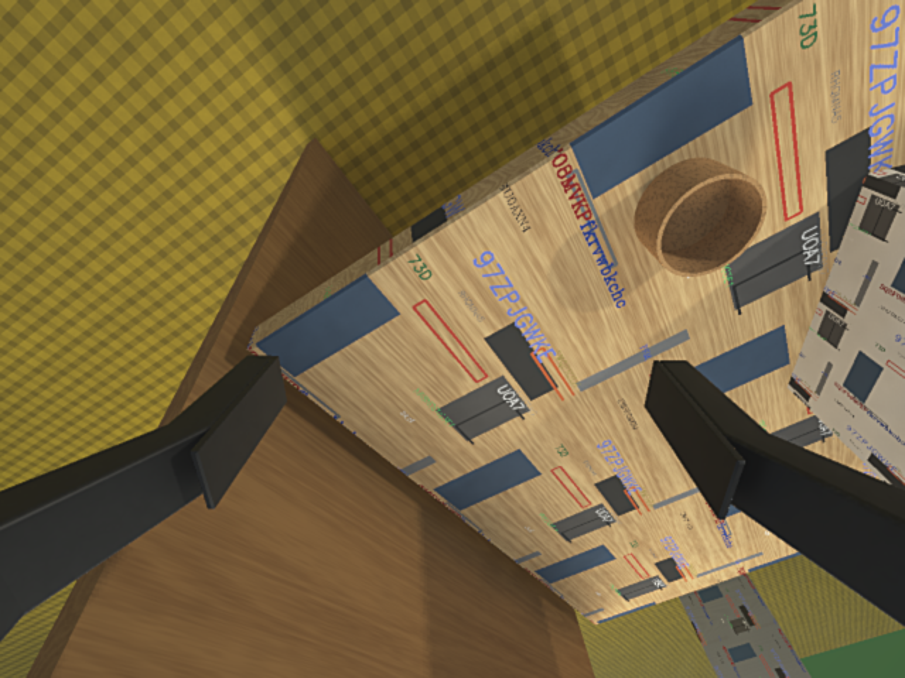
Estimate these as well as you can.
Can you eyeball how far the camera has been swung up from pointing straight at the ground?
38°
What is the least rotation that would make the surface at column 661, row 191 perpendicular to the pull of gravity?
88°
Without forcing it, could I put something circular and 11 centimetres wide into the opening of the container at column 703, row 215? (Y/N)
N
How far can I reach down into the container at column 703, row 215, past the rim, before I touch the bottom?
3 centimetres
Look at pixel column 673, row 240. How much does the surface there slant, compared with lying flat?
0°
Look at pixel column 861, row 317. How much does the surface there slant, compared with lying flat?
90°
